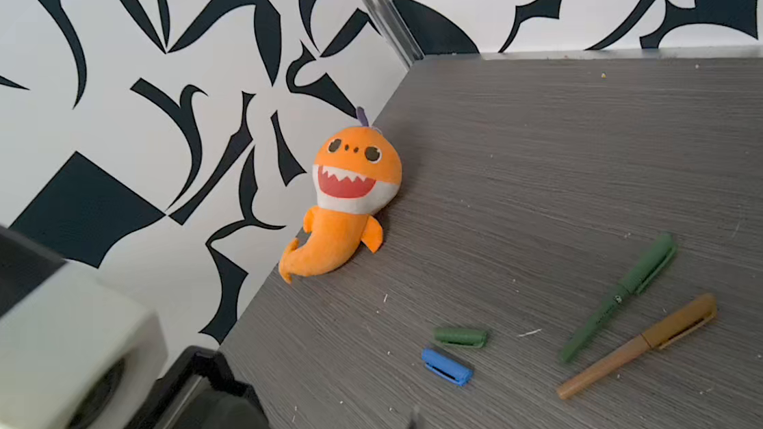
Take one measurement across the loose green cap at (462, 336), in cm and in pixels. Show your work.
Physical size: about 5.8 cm
Opposite edges: (433, 333), (488, 339)
Size in pixels = sqrt((488 - 433)^2 + (339 - 333)^2) = 55 px
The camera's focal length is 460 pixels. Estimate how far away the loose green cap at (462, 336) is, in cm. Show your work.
Distance from the camera = focal length * physical size / size in pixels = 460 * 5.8 / 55 = 48.5 cm
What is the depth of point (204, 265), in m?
0.730
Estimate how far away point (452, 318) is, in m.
0.486
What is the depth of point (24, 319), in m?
0.084
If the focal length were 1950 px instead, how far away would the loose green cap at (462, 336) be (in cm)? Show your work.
Distance from the camera = focal length * physical size / size in pixels = 1950 * 5.8 / 55 = 205.6 cm
